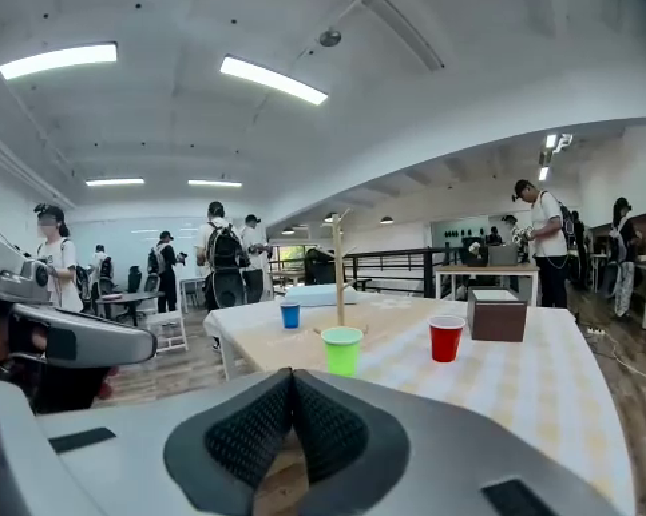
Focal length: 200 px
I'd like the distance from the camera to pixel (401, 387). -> approx. 0.33 m
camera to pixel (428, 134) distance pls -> approx. 2.63 m
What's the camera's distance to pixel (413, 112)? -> approx. 2.71 m
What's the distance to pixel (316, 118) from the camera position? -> approx. 3.81 m
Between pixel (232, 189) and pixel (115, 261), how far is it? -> approx. 3.83 m
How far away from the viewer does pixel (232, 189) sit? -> approx. 5.48 m
